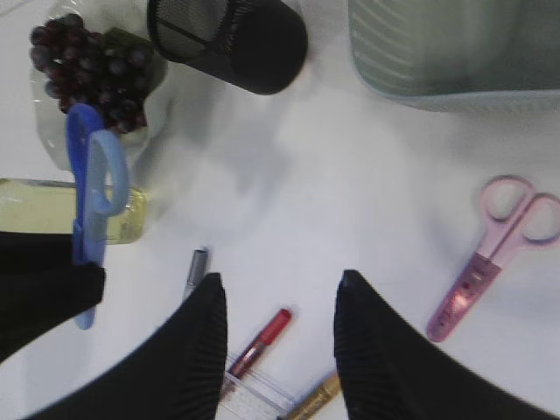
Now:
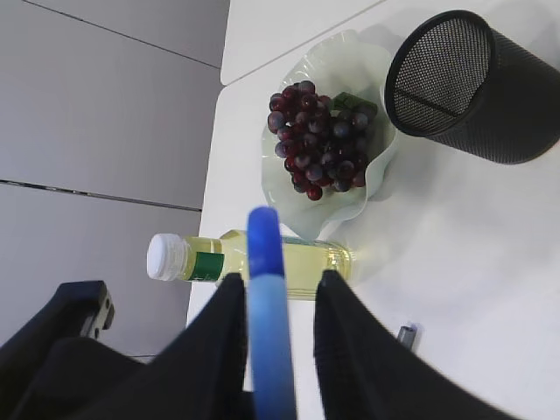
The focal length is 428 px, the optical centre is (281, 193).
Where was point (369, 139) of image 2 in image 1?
[149, 78]
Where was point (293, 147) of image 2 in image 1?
[66, 86]
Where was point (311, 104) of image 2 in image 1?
[81, 39]
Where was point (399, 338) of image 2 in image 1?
[194, 259]
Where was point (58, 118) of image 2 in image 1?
out of view
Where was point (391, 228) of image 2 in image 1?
[179, 164]
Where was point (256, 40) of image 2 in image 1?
out of view
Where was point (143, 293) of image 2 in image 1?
out of view
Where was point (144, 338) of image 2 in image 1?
out of view
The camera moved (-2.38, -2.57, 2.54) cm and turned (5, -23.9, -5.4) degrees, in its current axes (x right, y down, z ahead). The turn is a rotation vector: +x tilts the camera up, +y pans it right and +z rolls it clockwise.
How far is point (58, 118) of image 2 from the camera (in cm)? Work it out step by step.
Same point in image 1: out of view, so can't triangulate
Estimated depth ≈ 100.0 cm
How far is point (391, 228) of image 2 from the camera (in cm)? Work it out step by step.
Same point in image 1: (179, 164)
Lens distortion: small
Without the rotation = (179, 164) rotated by (-5, 23.9, 5.4) degrees = (362, 201)
Shift in x = 362 − 391 = -29 px
Pixels from centre = 362 − 281 = 81 px
Depth = (focal length × move right − pixels from centre × move ahead) ÷ shift = (428 × (-2.38) − 81 × 2.54) ÷ (-29) = (-1018.64 − 205.74) ÷ (-29) = -1224.38 ÷ (-29) = 42.2 cm
